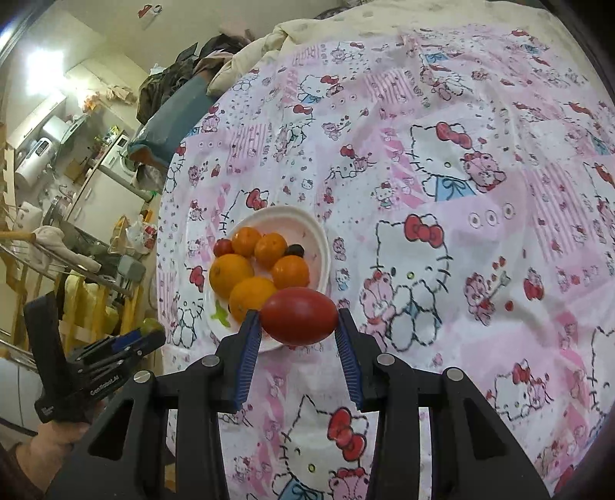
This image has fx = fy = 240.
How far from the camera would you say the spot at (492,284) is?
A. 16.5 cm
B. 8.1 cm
A. 16.5 cm
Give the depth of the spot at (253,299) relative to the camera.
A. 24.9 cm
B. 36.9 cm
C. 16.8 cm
A. 24.9 cm
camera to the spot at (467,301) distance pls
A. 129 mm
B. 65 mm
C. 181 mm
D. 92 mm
C. 181 mm
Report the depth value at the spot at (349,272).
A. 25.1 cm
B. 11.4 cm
A. 25.1 cm
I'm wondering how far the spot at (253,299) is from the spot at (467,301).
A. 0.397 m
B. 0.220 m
B. 0.220 m
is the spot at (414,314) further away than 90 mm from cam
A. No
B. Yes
B. Yes
